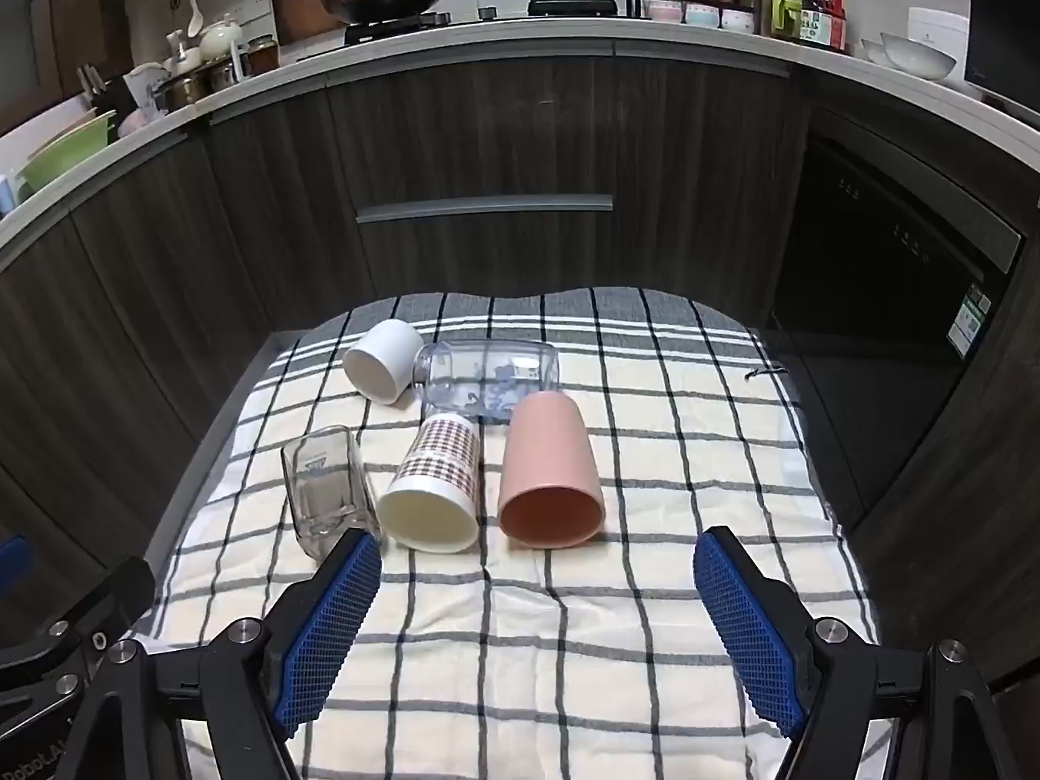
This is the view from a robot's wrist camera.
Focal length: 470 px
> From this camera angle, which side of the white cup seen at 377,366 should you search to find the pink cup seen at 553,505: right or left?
Right
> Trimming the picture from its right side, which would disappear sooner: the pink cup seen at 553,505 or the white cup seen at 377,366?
The pink cup
